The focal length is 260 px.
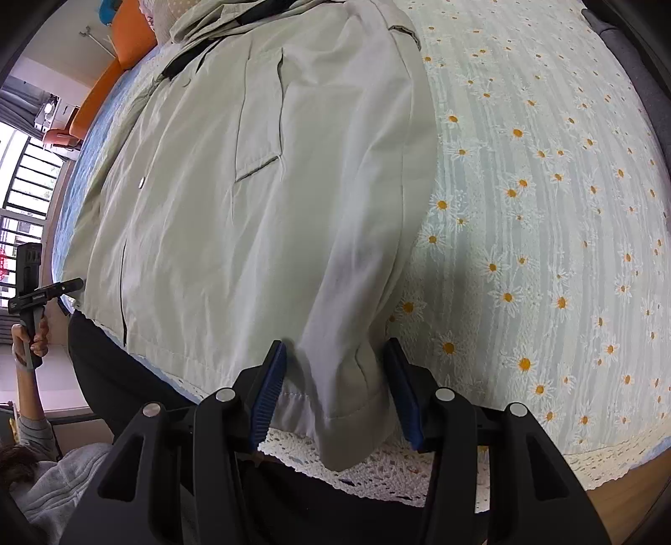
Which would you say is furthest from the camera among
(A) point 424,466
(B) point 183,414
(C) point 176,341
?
(C) point 176,341

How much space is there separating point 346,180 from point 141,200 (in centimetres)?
19.3

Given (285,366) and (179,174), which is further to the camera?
(179,174)

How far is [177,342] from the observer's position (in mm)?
157

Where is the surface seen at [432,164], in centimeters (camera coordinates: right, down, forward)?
(4.9, -5.7, 11.5)

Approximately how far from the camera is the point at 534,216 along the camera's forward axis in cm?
9.6

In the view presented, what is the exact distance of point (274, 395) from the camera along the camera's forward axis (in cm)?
9.6

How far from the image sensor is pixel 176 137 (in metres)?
0.177

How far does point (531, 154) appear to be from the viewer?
0.098 m

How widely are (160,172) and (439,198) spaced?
0.220 m

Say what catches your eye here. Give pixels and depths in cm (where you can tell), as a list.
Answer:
- orange headboard [122, 50]
- flapped chest pocket [260, 122]: 15.7 cm

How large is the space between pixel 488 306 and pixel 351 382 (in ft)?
0.227

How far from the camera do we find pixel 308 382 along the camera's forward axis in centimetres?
11.1

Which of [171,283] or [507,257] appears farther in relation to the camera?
[171,283]

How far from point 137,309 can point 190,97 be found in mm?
212

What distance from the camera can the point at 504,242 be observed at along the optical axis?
0.101 m

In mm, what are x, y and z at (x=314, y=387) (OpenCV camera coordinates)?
(-9, 48, 107)

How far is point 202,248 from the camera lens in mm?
156
